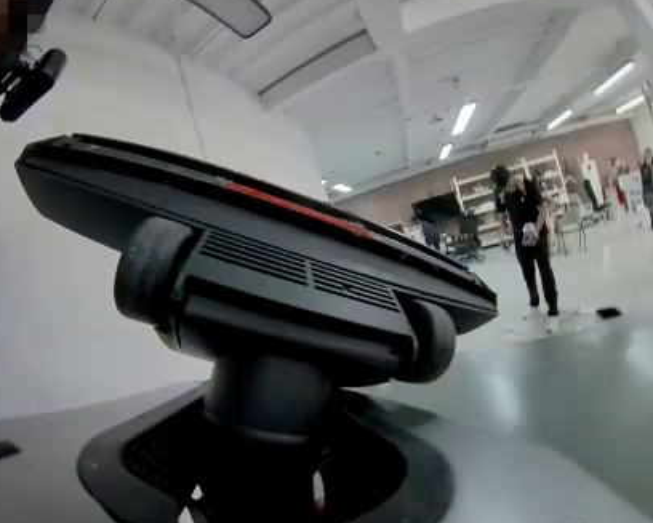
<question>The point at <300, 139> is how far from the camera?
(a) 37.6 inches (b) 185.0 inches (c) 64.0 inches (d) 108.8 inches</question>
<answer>d</answer>
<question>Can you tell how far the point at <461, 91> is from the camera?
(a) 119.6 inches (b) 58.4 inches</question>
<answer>a</answer>
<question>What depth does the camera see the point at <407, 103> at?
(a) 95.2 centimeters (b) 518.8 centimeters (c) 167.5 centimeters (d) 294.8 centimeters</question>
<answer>d</answer>
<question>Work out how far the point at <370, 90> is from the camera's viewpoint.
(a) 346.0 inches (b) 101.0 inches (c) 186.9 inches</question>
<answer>b</answer>
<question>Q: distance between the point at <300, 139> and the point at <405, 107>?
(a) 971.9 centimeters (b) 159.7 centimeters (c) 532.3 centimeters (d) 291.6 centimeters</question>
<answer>b</answer>
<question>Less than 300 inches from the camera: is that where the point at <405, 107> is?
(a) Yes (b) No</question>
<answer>a</answer>
